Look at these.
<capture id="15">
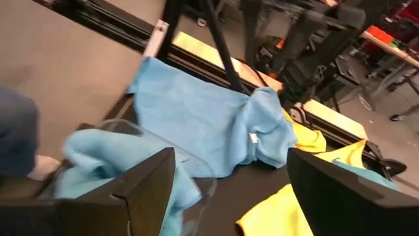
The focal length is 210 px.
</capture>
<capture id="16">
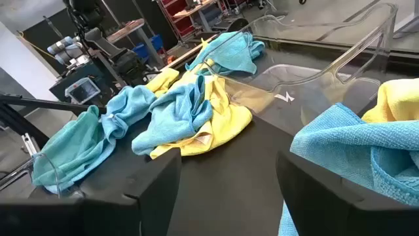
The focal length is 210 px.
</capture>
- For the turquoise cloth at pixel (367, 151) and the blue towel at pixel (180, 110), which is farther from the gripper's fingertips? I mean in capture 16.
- the blue towel
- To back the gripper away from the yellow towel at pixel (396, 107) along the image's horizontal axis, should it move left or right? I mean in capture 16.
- left
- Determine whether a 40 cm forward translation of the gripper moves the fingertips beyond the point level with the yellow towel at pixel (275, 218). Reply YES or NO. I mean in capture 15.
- YES
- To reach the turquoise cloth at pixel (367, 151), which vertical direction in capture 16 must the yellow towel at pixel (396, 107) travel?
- down
